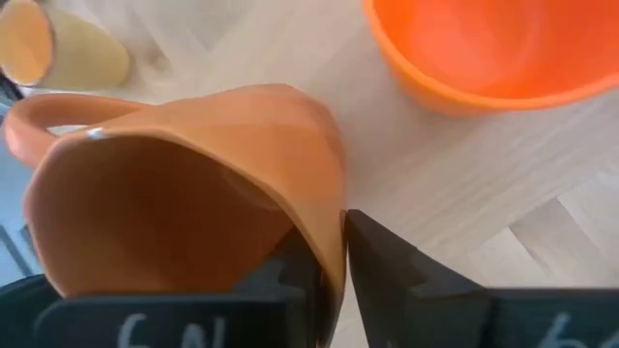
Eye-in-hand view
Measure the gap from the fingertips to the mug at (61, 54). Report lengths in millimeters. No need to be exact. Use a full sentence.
Measured at the fingertips, my distance to the mug at (61, 54) is 361 mm.
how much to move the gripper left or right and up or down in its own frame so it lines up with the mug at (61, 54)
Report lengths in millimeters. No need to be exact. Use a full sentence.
To center the mug at (61, 54) on the tool axis, the gripper moves 262 mm to the left and 59 mm up.
